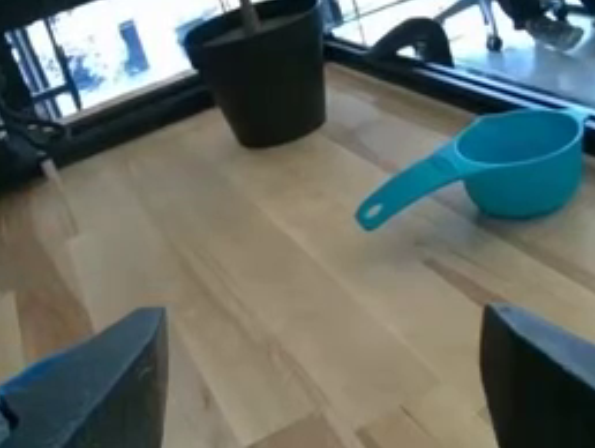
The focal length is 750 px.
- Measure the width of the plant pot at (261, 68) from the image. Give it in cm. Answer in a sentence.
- In reality, the plant pot at (261, 68) is 9.9 cm wide.
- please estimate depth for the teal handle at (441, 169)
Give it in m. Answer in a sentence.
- In this image, the depth of the teal handle at (441, 169) is roughly 0.418 m.
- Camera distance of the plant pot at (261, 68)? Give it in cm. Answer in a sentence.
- The distance between the lens and the plant pot at (261, 68) is 59.3 cm.
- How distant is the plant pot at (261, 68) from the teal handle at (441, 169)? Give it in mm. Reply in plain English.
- Straight-line distance, the teal handle at (441, 169) to the plant pot at (261, 68): 221 mm.
